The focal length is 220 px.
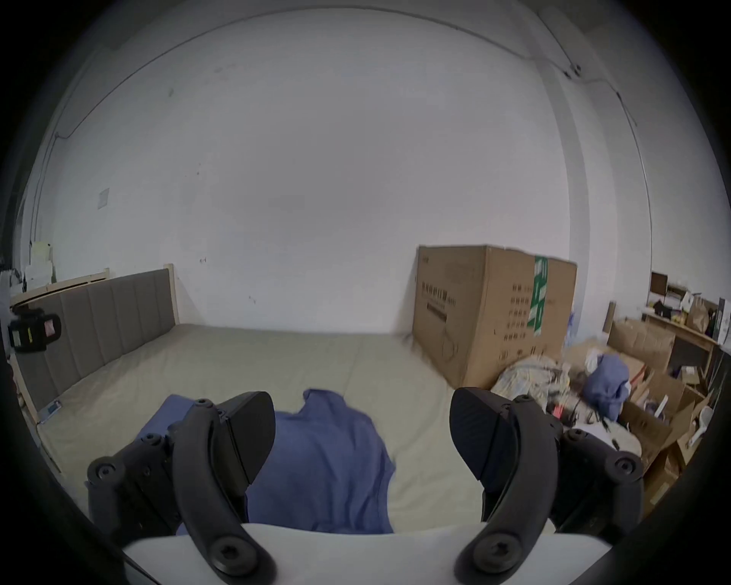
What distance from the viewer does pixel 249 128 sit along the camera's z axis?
0.916 meters

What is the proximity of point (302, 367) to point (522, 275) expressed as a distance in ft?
2.808

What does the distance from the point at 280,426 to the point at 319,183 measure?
1092 millimetres

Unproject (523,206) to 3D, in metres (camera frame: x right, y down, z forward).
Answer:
(1.076, -0.590, 1.141)

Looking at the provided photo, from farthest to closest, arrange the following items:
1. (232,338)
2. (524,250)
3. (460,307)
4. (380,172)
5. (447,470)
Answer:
(524,250) > (380,172) > (232,338) > (460,307) > (447,470)

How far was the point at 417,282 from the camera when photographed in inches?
46.50

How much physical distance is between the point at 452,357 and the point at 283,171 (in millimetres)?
1214

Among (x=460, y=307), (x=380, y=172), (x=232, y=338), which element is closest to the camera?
(x=460, y=307)

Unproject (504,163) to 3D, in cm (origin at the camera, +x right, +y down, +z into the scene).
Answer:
(91.8, -85.8, 107.2)

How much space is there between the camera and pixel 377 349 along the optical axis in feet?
3.302

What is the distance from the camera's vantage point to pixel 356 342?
41.98 inches

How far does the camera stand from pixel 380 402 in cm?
61.0

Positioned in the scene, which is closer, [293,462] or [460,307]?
[293,462]

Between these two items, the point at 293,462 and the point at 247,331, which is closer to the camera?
the point at 293,462

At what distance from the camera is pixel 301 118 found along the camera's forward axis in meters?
0.942

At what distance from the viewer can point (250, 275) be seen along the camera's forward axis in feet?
3.593

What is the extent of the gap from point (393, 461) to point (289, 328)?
939mm

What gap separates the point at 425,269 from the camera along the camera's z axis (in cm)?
107.0

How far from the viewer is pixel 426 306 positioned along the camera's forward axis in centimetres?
103.0

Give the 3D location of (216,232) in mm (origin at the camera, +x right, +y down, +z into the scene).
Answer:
(-861, -350, 1025)

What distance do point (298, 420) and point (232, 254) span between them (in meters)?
0.980

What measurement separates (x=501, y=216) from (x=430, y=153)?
0.597 m

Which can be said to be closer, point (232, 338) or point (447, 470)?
point (447, 470)
